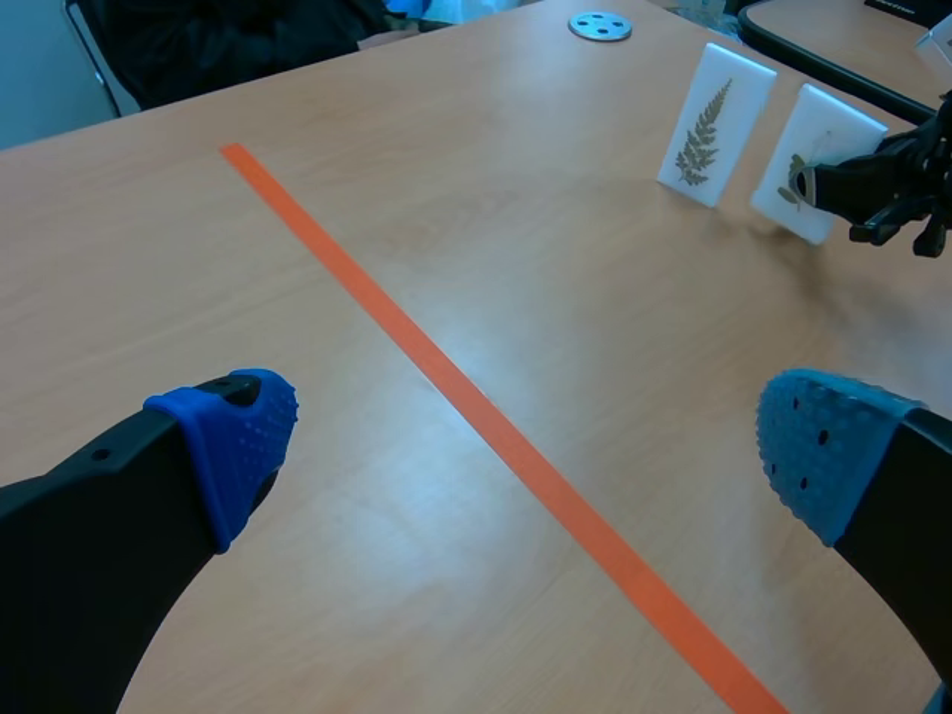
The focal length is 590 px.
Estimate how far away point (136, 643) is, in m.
0.076
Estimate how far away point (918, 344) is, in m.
0.407
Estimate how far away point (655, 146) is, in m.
0.541
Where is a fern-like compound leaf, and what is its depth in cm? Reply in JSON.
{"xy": [704, 137], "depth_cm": 46.0}
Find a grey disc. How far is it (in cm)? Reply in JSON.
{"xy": [601, 26], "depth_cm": 68.9}
